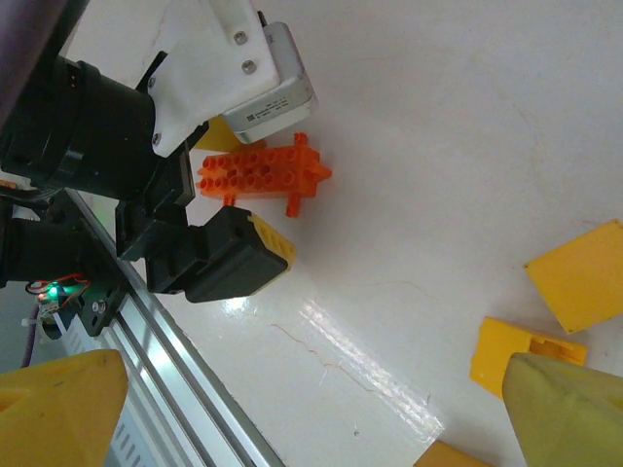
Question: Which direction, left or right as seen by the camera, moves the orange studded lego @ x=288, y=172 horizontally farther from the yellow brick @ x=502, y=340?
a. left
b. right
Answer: a

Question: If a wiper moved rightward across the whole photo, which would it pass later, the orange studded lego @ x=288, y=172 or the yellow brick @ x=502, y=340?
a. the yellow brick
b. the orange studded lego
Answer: a

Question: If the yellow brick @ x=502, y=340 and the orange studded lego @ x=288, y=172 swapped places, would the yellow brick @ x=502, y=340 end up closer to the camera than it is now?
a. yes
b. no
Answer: b

